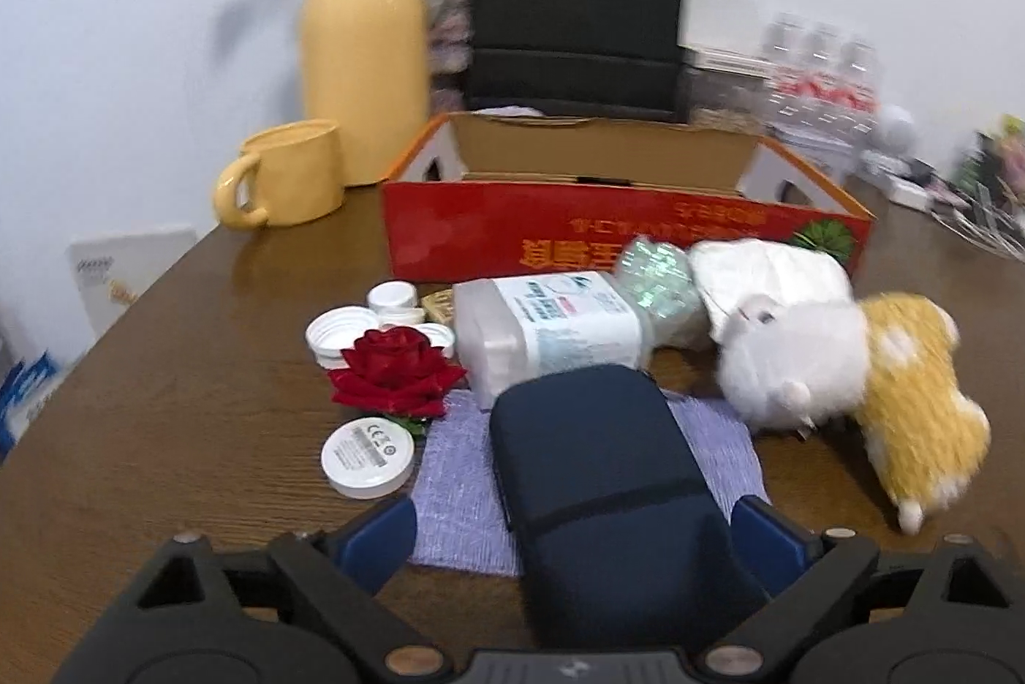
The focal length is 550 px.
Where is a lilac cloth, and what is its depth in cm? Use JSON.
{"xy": [466, 489], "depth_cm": 20.7}
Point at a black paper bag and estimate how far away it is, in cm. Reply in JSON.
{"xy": [583, 6], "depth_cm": 53.2}
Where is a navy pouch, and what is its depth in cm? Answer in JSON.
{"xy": [613, 489], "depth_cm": 17.8}
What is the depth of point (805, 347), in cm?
21.5
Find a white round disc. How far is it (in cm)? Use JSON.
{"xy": [368, 456], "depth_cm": 21.0}
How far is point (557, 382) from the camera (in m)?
0.216
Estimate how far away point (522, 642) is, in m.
0.164
